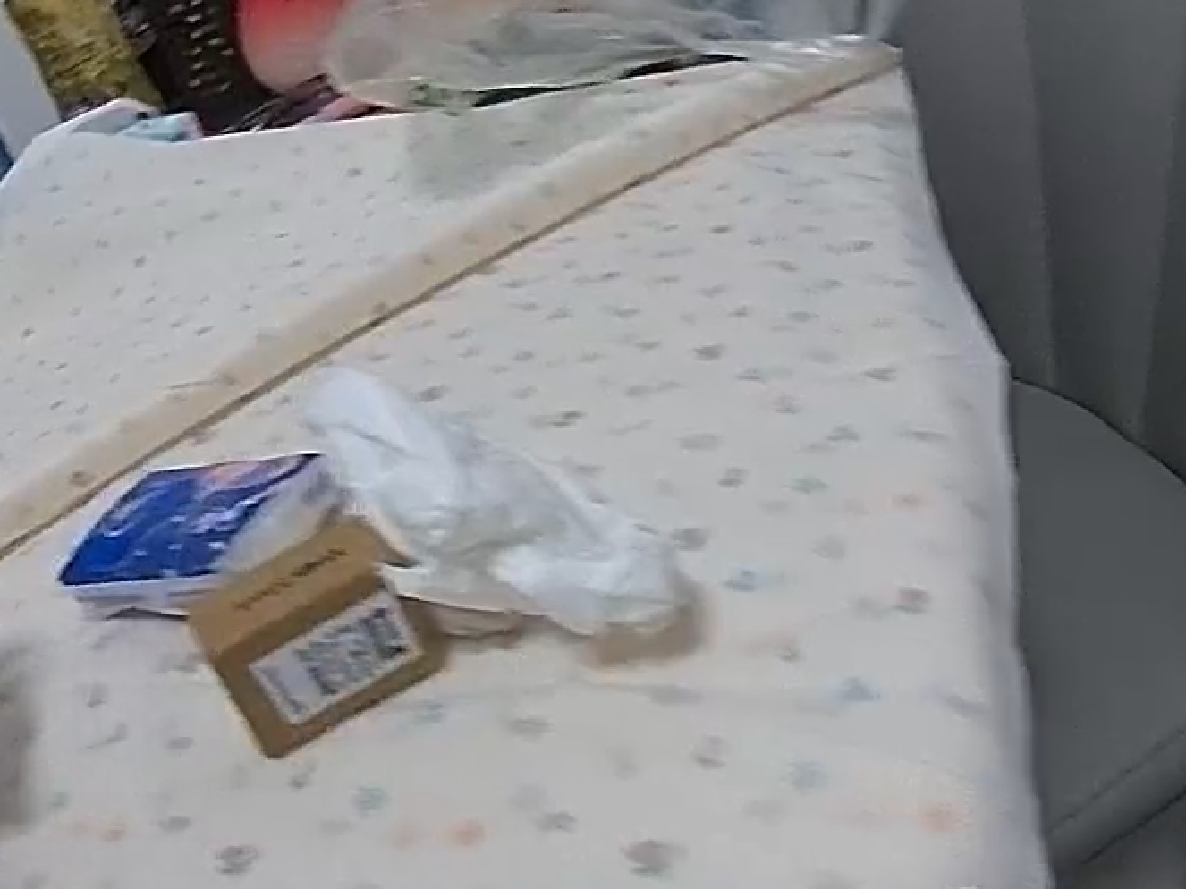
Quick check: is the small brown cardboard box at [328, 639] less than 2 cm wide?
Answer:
No
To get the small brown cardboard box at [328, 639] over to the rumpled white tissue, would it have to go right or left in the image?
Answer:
Right
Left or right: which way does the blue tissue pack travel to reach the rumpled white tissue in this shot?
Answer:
Right
